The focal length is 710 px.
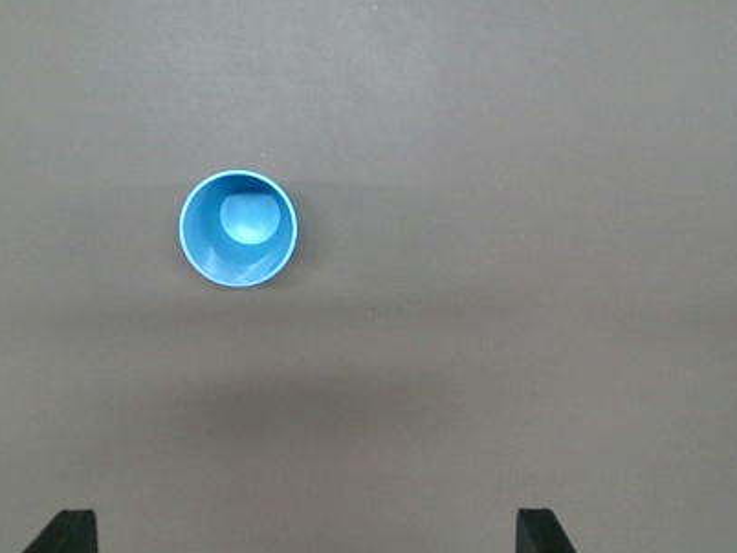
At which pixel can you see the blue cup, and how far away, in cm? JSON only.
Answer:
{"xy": [239, 231], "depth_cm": 57.5}

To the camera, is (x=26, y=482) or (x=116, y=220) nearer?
(x=116, y=220)

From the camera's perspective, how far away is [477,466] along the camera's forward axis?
64.3 centimetres

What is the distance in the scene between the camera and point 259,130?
0.563 metres

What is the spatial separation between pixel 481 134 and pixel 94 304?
34.7cm

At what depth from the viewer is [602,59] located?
1.885 feet

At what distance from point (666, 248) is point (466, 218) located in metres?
0.178

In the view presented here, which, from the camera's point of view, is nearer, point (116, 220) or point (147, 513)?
point (116, 220)

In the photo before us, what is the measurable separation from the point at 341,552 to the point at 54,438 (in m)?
0.273

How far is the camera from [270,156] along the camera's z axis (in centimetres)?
56.8

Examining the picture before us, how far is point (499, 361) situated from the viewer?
2.046 feet

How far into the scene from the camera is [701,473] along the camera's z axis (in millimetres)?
665

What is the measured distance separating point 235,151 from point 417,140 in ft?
0.481

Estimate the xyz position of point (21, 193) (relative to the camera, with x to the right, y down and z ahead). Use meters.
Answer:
(-0.277, -0.067, 0.556)

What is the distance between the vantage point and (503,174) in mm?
588

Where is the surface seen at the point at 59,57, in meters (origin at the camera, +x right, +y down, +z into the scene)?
(-0.239, -0.169, 0.537)

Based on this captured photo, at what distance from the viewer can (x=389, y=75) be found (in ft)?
1.845
